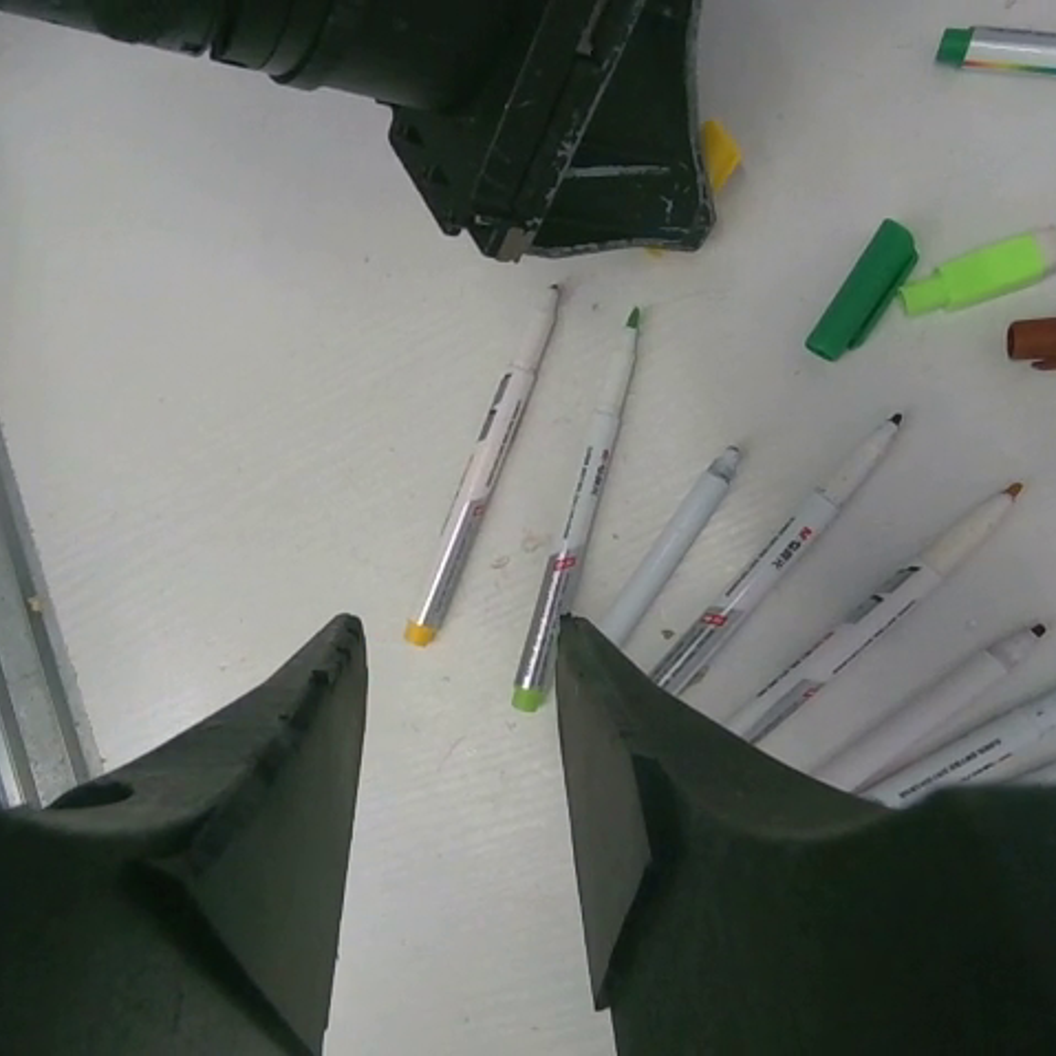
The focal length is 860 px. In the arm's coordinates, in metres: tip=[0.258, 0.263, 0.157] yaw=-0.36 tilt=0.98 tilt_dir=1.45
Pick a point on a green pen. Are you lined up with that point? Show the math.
Green pen: pixel (1013, 263)
Going straight down, the gripper lands at: (608, 610)
Error right in the picture ≈ 0.116 m
Error up in the picture ≈ 0.097 m
Picture right, in the arm's axes = (cos(yaw), sin(yaw)) = (cos(-0.36), sin(-0.36)) = (0.936, -0.352)
Picture up, in the arm's axes = (-sin(yaw), cos(yaw)) = (0.352, 0.936)
Move = error right · picture right + error up · picture up = 0.116 · (0.936, -0.352) + 0.097 · (0.352, 0.936) = (0.143, 0.050) m
Goal = tip + move = (0.258, 0.263) + (0.143, 0.050) = (0.401, 0.313) m
Distance to move = √(0.143² + 0.050²) = 0.151 m
Lined up (within 0.02 m)? 0.151 ≥ 0.02, so no
